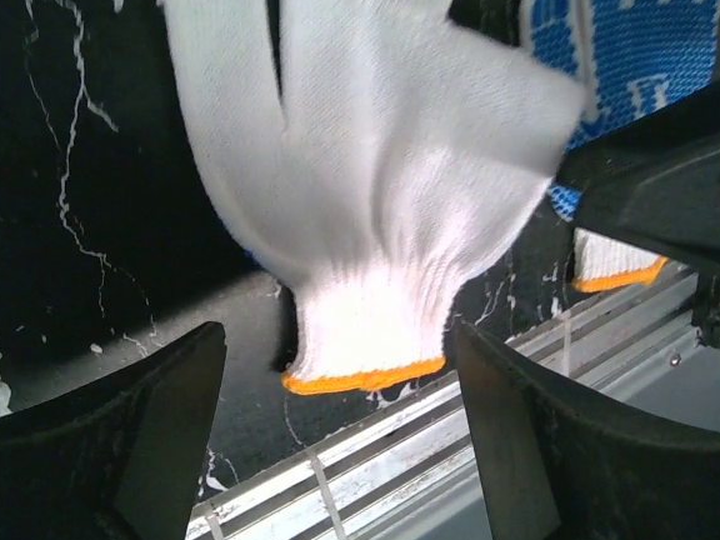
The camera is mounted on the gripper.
Operator: What's the camera's distance to the spot at pixel (50, 93) in cm?
Robot: 12.6 centimeters
Operator: What's the camera's distance to the orange-cuffed white knit glove at pixel (376, 180) in cm?
Robot: 17.2 centimeters
Operator: What's the camera's distance to the spot at pixel (81, 26) in cm?
Robot: 12.6 centimeters
Operator: What's the camera's distance to the spot at pixel (41, 20) in cm?
Robot: 12.1 centimeters
Operator: What's the camera's distance to the spot at pixel (511, 33) in cm?
Robot: 19.7 centimeters
Operator: What's the camera's distance to the spot at pixel (566, 364) in cm?
Robot: 29.4 centimeters
Operator: does the camera sit more than 34 centimeters from the spot at pixel (468, 245)
Robot: no
Operator: What's the depth to the spot at pixel (285, 188) in cm?
Robot: 15.8 centimeters
